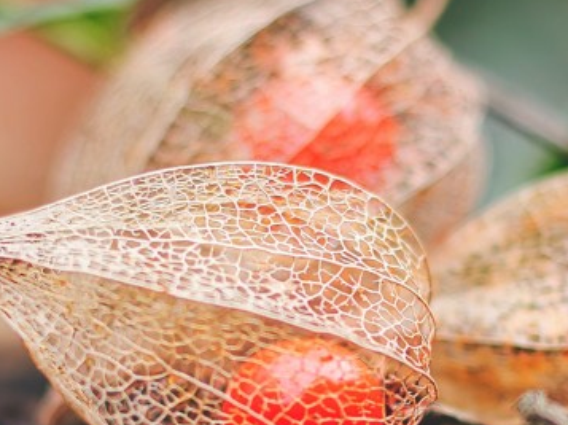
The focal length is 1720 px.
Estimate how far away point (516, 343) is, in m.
0.136
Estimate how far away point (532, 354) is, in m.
0.137
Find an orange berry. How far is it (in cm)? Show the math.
Location: (319, 129)
Opposite edges: (239, 113), (398, 145)
Size in the image = √((398 - 239)² + (145 - 113)²) = 162 px
Actual size ≈ 1.4 cm
Depth = focal length · actual size / size in the image = 1720 · 1.4 / 162 = 14.9 cm
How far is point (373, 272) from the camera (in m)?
0.124
